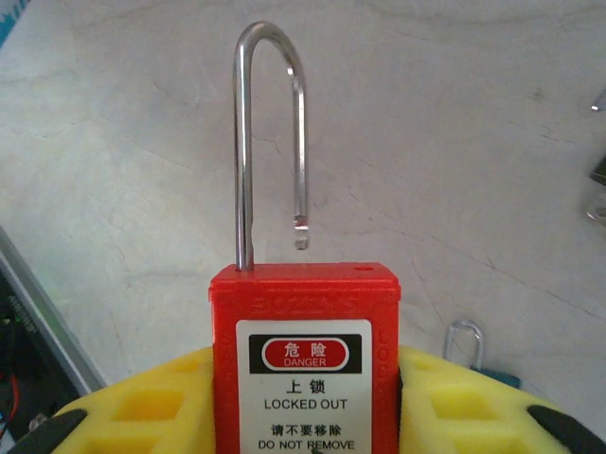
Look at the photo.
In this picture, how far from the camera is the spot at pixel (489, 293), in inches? 8.3 inches
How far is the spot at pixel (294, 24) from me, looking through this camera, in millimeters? 283 millimeters
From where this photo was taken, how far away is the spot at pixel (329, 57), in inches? 10.5 inches
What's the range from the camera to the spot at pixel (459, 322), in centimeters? 21.3 centimeters
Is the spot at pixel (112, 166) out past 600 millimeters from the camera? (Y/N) N
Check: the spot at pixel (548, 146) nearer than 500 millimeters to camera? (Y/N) Y
